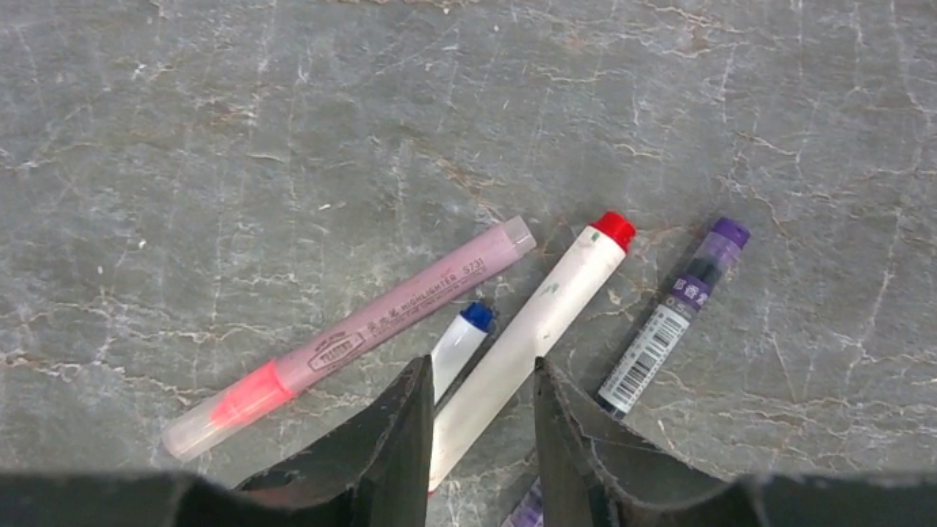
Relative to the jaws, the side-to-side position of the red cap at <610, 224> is 3 cm right.
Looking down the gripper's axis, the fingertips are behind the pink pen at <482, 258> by 3 cm.
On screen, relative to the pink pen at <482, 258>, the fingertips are lower.
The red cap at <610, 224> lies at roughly 16 cm from the camera.
